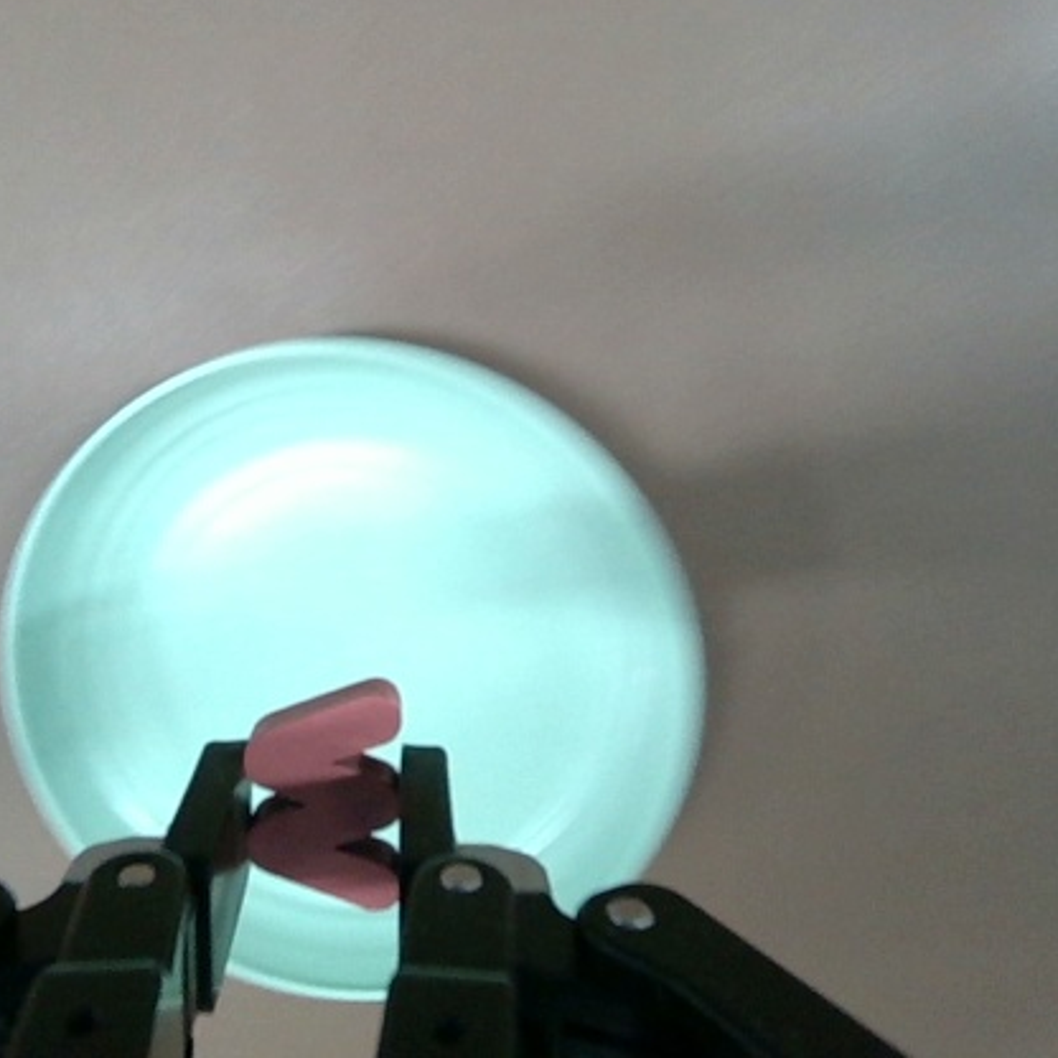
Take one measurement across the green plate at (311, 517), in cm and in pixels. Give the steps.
Physical size ≈ 19.5 cm
Edge pixels: (10, 570), (700, 651)
Apparent size = √((700 − 10)² + (651 − 570)²) = 695 px
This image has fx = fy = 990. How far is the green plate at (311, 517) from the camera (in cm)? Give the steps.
Depth = focal length × physical size ÷ apparent size = 990 × 19.5 ÷ 695 = 27.8 cm
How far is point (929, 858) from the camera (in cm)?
29.5
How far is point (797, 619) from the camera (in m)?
0.287
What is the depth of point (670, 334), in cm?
27.7
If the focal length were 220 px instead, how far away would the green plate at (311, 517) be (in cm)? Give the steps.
Depth = focal length × physical size ÷ apparent size = 220 × 19.5 ÷ 695 = 6.2 cm
